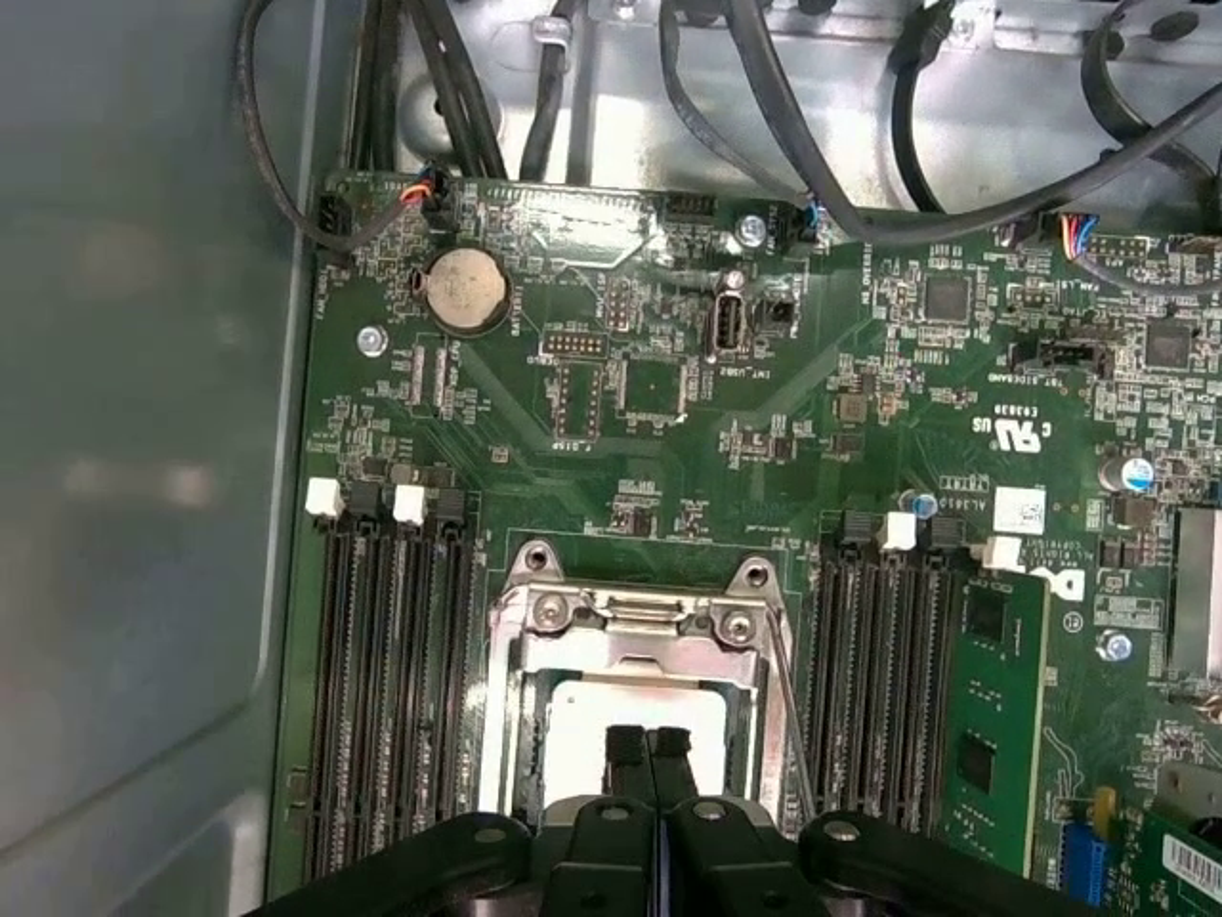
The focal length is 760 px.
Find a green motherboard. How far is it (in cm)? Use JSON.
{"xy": [957, 438], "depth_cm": 19.3}
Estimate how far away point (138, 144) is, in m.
0.125
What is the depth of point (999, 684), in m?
0.170
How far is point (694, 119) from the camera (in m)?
0.208
